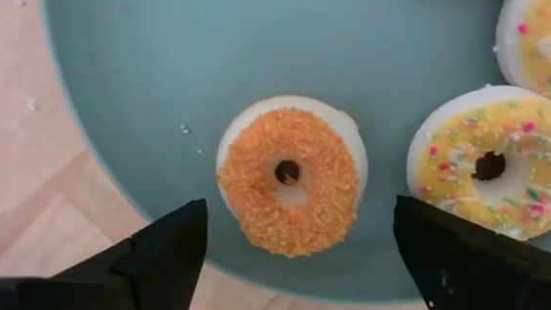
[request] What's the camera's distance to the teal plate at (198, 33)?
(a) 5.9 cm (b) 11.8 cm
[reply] (b)
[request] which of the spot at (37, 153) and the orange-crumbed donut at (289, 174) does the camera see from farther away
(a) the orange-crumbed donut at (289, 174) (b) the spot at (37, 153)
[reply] (b)
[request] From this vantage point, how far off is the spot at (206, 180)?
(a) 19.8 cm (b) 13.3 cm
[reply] (b)
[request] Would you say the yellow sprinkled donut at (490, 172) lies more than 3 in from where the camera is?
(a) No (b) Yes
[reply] (b)
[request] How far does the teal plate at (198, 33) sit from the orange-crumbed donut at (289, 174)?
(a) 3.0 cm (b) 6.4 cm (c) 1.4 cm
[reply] (b)
